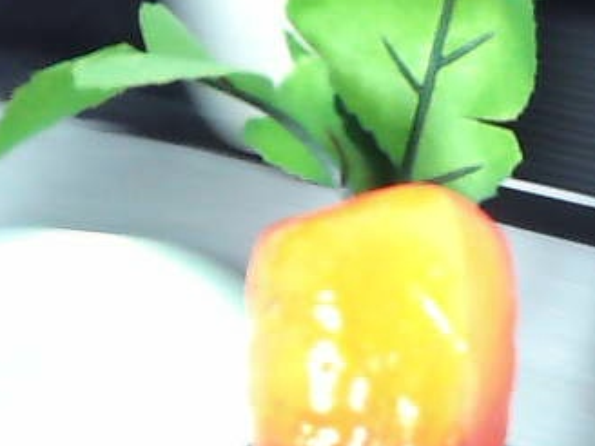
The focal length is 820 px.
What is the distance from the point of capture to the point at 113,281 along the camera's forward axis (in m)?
0.32

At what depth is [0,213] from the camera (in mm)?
353

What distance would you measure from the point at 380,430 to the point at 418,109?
0.05 meters

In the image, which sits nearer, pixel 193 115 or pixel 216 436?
pixel 216 436

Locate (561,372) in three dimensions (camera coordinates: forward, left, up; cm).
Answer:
(25.0, -8.3, -4.7)

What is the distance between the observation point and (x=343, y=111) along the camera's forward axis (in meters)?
0.13

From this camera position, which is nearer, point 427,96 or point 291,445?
point 291,445

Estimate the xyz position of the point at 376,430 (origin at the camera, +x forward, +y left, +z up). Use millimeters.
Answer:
(94, -9, -24)

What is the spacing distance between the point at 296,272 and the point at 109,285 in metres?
0.23

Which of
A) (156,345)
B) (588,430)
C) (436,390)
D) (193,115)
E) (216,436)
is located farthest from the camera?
(193,115)

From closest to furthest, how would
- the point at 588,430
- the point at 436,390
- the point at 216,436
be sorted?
the point at 436,390 < the point at 588,430 < the point at 216,436

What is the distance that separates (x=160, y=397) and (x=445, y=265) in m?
0.21

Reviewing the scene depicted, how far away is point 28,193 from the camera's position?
355 millimetres

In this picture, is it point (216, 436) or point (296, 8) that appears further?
point (216, 436)

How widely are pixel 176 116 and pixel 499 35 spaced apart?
221 millimetres

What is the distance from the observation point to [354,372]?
9.4 centimetres

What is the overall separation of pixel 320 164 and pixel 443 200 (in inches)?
1.13

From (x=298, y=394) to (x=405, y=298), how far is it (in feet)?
0.06

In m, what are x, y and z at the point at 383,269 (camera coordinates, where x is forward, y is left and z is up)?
(0.097, -0.010, -0.006)

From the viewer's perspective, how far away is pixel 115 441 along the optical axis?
0.930 feet

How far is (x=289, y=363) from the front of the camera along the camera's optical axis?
97 millimetres

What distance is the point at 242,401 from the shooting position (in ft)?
0.91

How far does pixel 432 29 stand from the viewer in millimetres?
126
